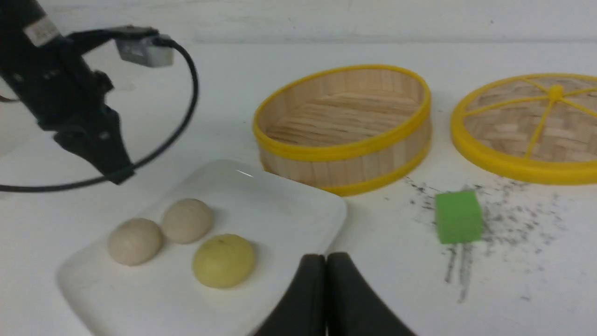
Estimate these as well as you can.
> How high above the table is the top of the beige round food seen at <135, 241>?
4.4 centimeters
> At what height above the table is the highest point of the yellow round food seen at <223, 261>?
4.5 centimeters
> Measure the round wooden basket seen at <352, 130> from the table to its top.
6.5 centimeters
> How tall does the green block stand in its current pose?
3.4 centimeters
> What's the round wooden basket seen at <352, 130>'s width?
19.8 centimeters
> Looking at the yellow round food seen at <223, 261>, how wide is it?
5.6 centimeters
